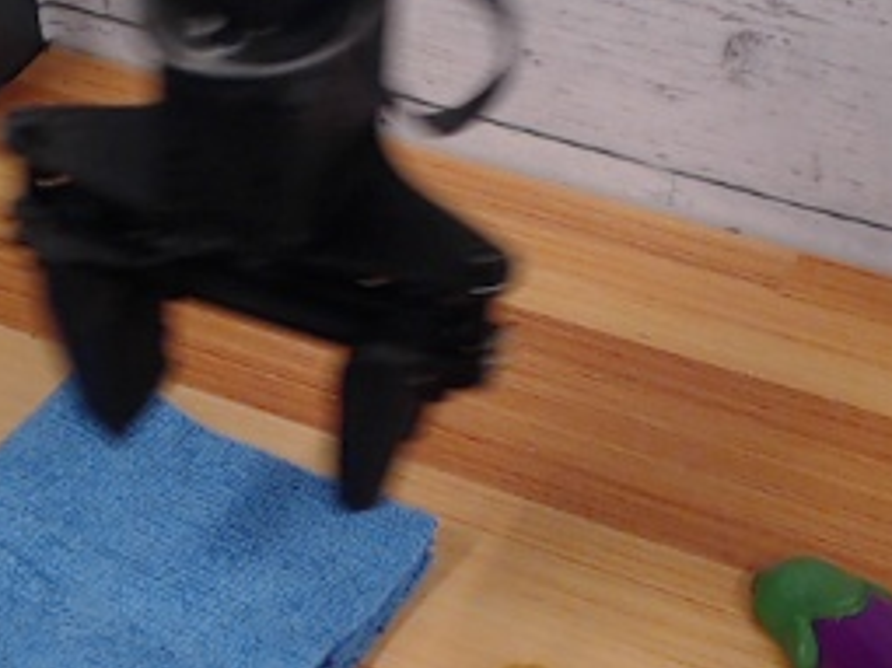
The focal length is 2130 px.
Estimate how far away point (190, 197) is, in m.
0.387
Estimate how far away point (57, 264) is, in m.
0.409
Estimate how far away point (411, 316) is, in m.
0.394
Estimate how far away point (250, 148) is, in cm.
37.3
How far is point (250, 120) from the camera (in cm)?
36.8
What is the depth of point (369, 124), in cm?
40.6
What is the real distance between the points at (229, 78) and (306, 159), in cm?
2.0
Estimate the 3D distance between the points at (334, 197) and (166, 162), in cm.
3.2
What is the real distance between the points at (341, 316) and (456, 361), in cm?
2.4
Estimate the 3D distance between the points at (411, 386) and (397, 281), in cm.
2.0
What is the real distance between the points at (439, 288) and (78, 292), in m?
0.072
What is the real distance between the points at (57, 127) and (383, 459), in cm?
9.0
